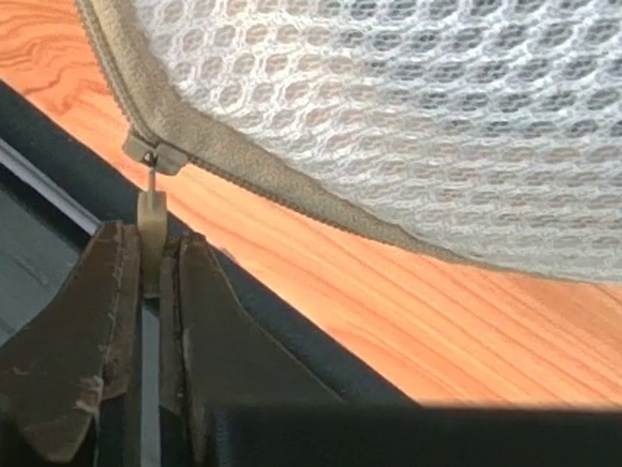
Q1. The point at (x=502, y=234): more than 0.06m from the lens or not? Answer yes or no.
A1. yes

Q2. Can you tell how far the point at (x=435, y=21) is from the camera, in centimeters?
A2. 11.4cm

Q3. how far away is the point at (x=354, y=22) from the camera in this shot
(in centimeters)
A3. 11.7cm

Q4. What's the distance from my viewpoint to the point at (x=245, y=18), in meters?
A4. 0.120m

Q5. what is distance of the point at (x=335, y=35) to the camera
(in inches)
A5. 4.7in

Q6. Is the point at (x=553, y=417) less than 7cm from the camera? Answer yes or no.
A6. yes

